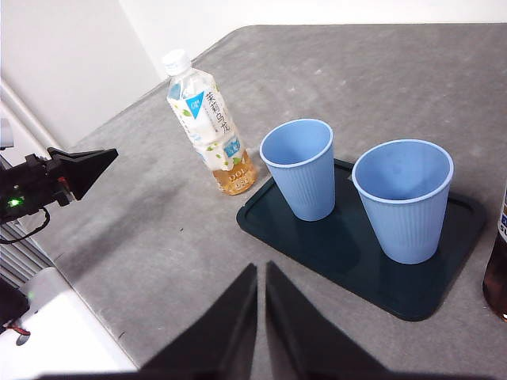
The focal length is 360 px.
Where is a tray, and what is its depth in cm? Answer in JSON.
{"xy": [348, 253], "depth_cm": 38.5}
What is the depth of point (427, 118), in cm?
50.0
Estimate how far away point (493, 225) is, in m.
0.36
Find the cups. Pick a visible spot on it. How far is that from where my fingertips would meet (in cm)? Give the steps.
Where the fingertips would meet: at (262, 274), depth ~ 12.3 cm
Cups: at (299, 169), depth ~ 36.3 cm
Forward = object depth - fingertip depth = 36.3 - 12.3 = 24.0 cm
Right of the fingertips ~ 3.9 cm
Down from the fingertips ~ -5.0 cm
Total distance = sqrt(forward**2 + right**2 + down**2) = sqrt(24.0**2 + 3.9**2 + (-5.0)**2) = 24.8 cm
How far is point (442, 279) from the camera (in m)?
0.33
